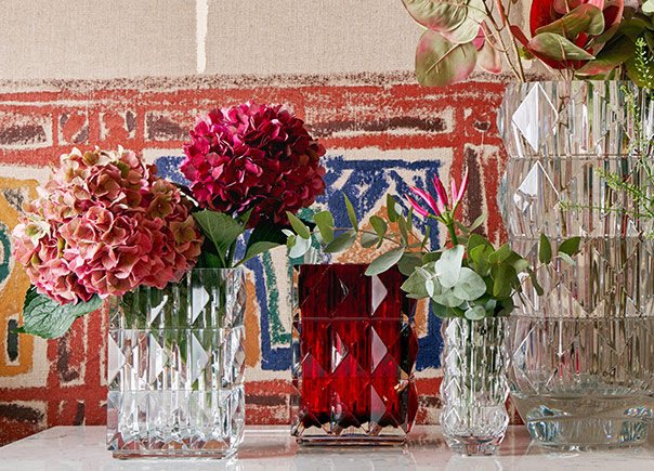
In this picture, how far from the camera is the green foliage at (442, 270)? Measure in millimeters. 1174mm.
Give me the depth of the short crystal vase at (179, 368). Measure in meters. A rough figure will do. 1.22m.
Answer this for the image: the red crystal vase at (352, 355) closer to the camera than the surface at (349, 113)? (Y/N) Y.
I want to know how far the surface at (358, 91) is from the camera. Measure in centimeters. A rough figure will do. 145cm.
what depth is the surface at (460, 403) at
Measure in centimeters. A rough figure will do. 120cm.
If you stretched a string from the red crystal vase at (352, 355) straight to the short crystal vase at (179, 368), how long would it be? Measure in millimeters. 187mm.
